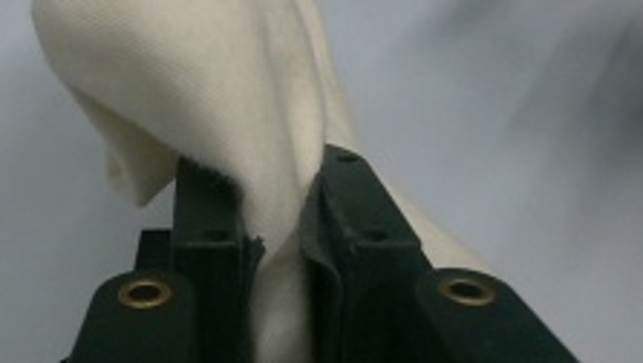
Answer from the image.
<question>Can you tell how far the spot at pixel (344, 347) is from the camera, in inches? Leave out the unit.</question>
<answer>3.3</answer>
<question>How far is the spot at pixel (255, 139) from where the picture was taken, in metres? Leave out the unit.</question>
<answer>0.093</answer>
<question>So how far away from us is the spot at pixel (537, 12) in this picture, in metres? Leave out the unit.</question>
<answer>0.305</answer>
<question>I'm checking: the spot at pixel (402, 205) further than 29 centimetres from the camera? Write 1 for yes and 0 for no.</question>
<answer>0</answer>
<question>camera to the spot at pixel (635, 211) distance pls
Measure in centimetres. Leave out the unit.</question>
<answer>25.2</answer>
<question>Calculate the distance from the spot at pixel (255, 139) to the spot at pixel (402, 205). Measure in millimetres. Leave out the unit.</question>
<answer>125</answer>
